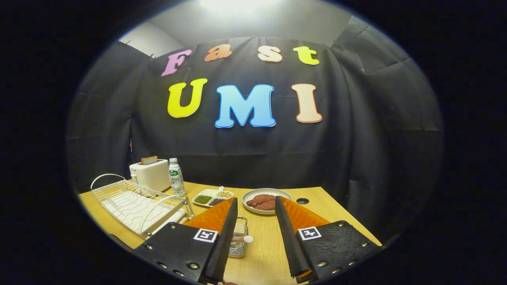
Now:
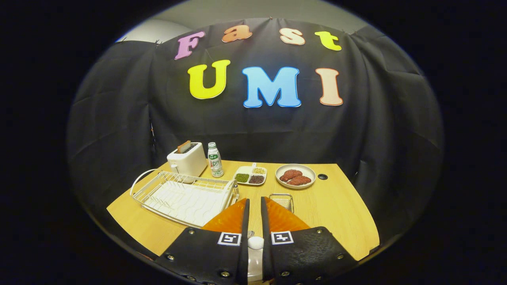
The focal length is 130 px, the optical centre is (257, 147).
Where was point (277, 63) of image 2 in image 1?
[251, 80]
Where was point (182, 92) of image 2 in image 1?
[160, 109]
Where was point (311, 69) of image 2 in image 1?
[287, 86]
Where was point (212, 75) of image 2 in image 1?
[189, 93]
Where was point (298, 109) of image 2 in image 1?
[273, 128]
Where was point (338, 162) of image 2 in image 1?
[322, 185]
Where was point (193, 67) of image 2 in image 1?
[174, 84]
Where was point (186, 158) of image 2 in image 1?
[146, 169]
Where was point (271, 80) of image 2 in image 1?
[245, 98]
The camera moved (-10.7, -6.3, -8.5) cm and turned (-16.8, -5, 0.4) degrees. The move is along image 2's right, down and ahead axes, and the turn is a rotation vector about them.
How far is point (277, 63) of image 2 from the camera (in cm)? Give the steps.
Same point in image 1: (251, 80)
Lens distortion: too large to triangulate
Depth ≈ 64.9 cm
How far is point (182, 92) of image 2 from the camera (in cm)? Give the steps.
Same point in image 1: (160, 109)
Lens distortion: too large to triangulate
Depth ≈ 73.6 cm
